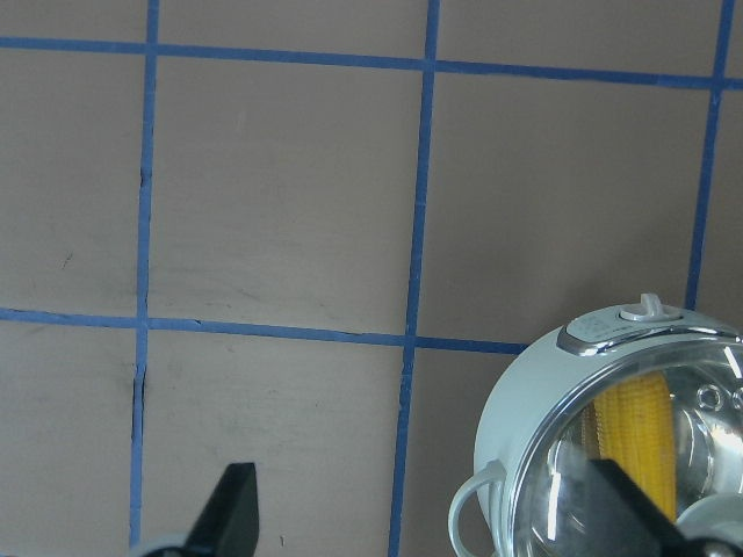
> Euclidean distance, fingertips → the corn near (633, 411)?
27.7 cm
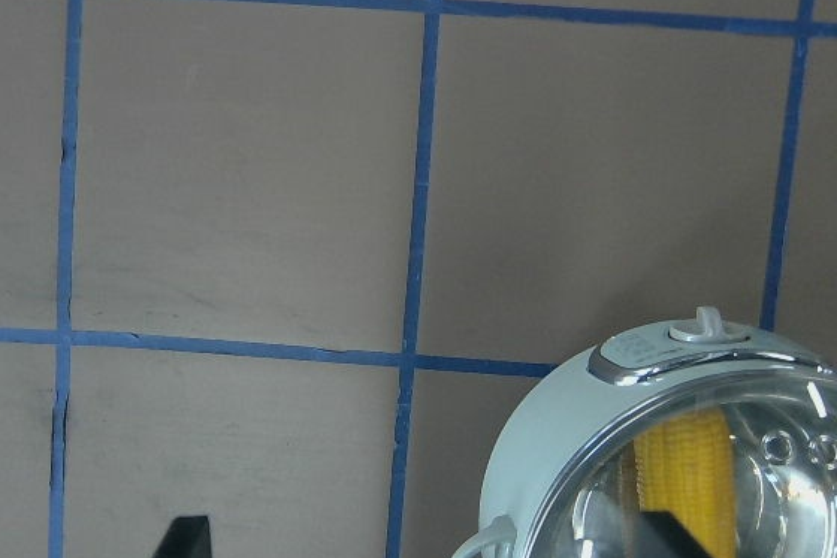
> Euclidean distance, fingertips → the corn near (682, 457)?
27.9 cm
